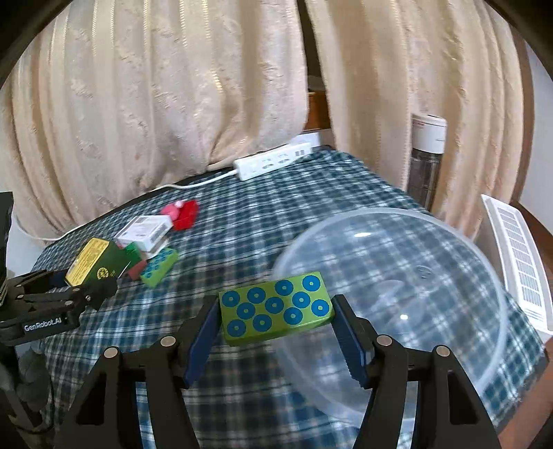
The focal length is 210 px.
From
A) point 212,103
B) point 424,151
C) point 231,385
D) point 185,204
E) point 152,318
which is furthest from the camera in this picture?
point 424,151

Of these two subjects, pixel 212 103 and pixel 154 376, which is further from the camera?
pixel 212 103

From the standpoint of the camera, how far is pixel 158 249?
289 mm

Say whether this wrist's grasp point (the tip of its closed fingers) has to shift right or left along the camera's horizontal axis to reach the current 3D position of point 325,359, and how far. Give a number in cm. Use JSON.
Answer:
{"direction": "right", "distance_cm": 3.7}

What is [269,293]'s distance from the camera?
11.4 centimetres

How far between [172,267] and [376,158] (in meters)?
0.532

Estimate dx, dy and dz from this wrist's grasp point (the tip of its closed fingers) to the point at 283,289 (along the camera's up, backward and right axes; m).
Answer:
(0.011, 0.013, 0.002)

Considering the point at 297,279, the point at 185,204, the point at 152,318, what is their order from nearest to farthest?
1. the point at 297,279
2. the point at 152,318
3. the point at 185,204

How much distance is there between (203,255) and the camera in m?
0.270

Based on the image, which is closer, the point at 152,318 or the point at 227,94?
the point at 152,318

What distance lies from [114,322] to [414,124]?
2.347ft

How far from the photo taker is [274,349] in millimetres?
133

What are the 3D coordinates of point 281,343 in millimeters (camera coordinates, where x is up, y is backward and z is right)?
(-67, -132, 2)

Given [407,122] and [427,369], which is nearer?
[427,369]

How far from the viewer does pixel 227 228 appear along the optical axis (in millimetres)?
311

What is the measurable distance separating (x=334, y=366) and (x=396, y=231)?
0.184m

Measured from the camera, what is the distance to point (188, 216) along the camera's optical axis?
32.7 centimetres

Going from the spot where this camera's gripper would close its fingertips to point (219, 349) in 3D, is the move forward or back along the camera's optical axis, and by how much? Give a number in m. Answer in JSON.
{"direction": "forward", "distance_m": 0.039}

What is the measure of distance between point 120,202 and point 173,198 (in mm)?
251

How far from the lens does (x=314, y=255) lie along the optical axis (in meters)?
0.234

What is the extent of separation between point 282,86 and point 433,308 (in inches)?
16.85

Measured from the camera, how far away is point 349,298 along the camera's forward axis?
7.40 inches

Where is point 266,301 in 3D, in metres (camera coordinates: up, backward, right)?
(-0.031, -0.112, -0.006)

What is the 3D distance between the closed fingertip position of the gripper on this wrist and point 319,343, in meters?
0.065

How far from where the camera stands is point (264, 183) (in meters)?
0.414

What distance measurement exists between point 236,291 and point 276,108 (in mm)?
379

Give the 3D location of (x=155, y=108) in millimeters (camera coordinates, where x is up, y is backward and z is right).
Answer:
(288, -332, -262)
